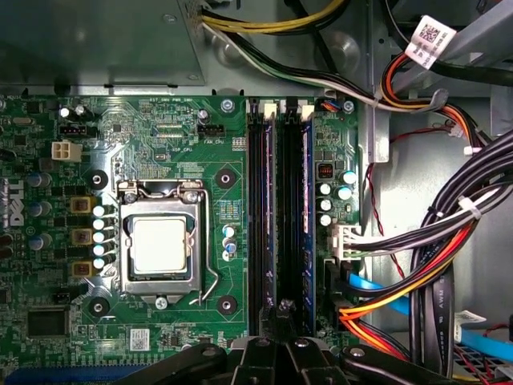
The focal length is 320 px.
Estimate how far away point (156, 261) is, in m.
0.18
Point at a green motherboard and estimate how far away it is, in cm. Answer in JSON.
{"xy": [185, 136], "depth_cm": 18.8}
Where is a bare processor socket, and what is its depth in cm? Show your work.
Position in the image: (159, 245)
Opposite edges: (163, 180), (163, 295)
Size in pixels = 295 - 180 = 115 px
True size ≈ 6.6 cm
Distance from the camera = focal length · true size / size in pixels = 320 · 6.6 / 115 = 18.4 cm
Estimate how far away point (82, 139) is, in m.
0.18
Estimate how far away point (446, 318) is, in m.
0.14
